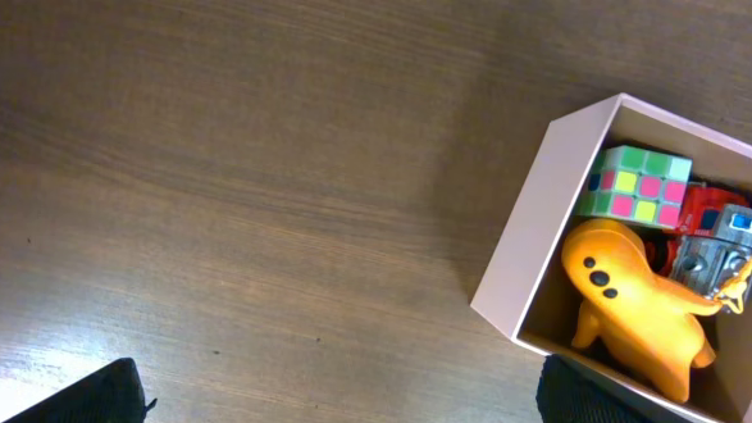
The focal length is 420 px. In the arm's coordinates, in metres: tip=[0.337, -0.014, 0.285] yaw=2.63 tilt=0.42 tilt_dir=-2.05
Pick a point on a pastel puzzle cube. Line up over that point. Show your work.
Pastel puzzle cube: pixel (633, 192)
Going straight down, the gripper lands at: (350, 257)
Gap right in the picture: about 0.225 m
Gap up in the picture: about 0.060 m
Picture right, in the arm's axes = (cos(yaw), sin(yaw)) = (cos(2.63), sin(2.63)) = (-0.872, 0.490)
Picture up, in the arm's axes = (-sin(yaw), cos(yaw)) = (-0.490, -0.872)
Move = gap right * picture right + gap up * picture up = 0.225 * (-0.872, 0.490) + 0.060 * (-0.490, -0.872) = (-0.226, 0.058) m
Goal = tip + move = (0.337, -0.014) + (-0.226, 0.058) = (0.111, 0.044) m
Length of the move = sqrt((-0.226)^2 + 0.058^2) = 0.233 m
Lined up before moving (within 0.02 m)? 0.233 >= 0.02, so no
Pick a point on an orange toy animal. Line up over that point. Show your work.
Orange toy animal: pixel (639, 306)
Going straight down, the gripper lands at: (350, 257)
Gap right in the picture: about 0.227 m
Gap up in the picture: about -0.030 m
Picture right, in the arm's axes = (cos(yaw), sin(yaw)) = (cos(2.63), sin(2.63)) = (-0.872, 0.490)
Picture up, in the arm's axes = (-sin(yaw), cos(yaw)) = (-0.490, -0.872)
Move = gap right * picture right + gap up * picture up = 0.227 * (-0.872, 0.490) + (-0.030) * (-0.490, -0.872) = (-0.183, 0.137) m
Goal = tip + move = (0.337, -0.014) + (-0.183, 0.137) = (0.154, 0.123) m
Length of the move = sqrt((-0.183)^2 + 0.137^2) = 0.229 m
Lined up before moving (within 0.02 m)? 0.229 >= 0.02, so no
